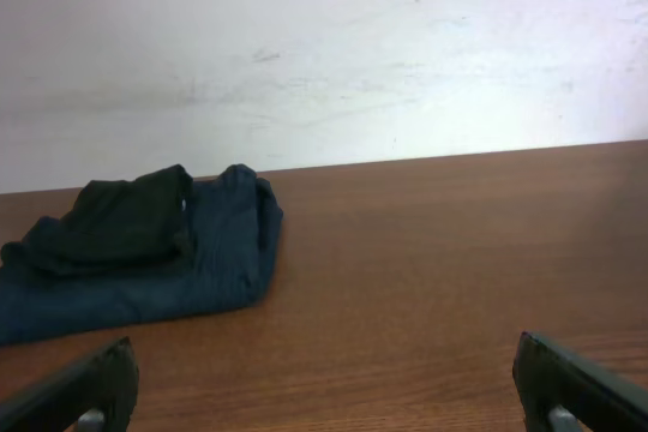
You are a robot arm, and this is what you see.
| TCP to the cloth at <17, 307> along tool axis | 7.2 inches |
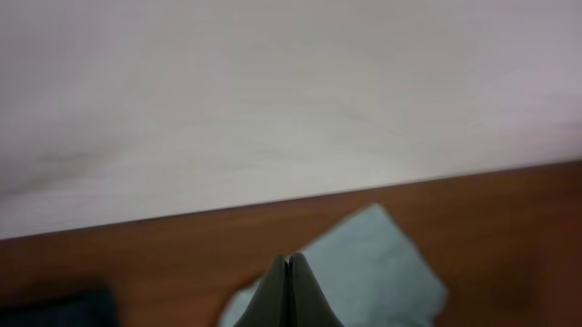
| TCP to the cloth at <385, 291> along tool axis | 8.6 inches |
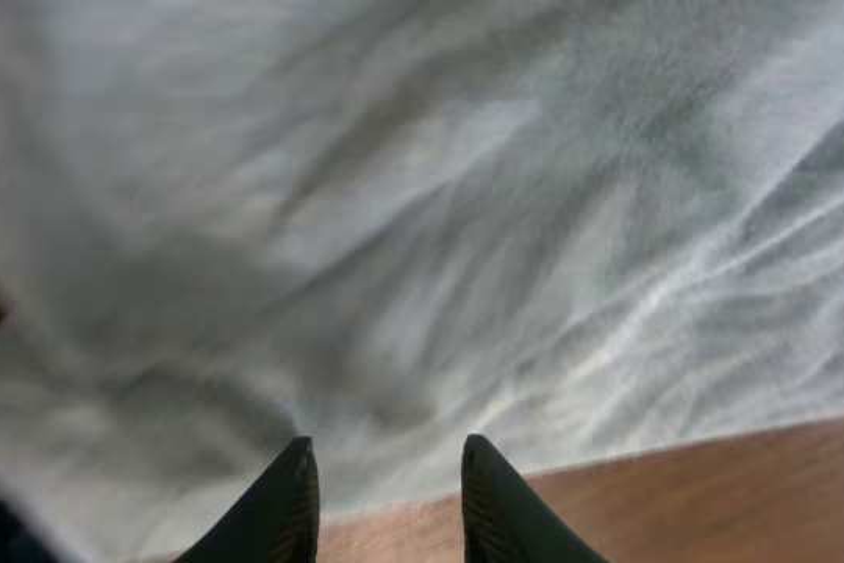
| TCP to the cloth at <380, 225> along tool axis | 1.0 inches |
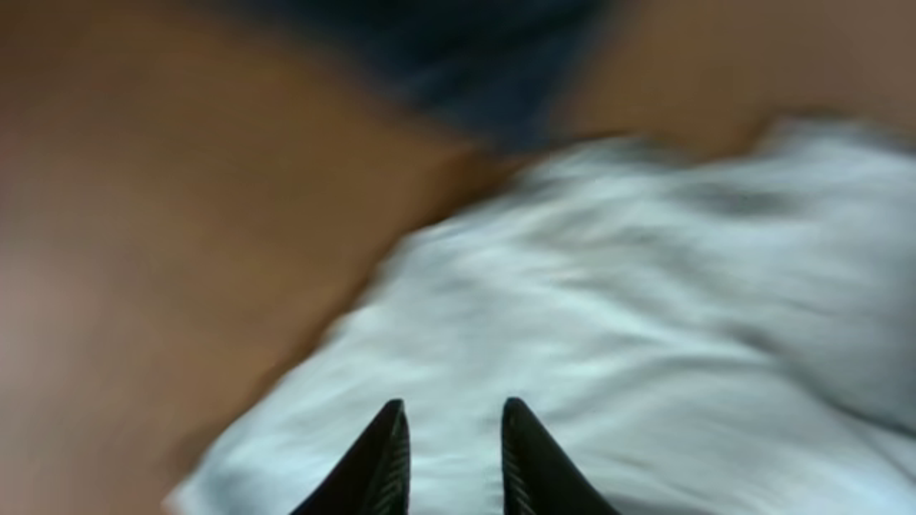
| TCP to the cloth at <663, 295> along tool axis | 7.4 inches |
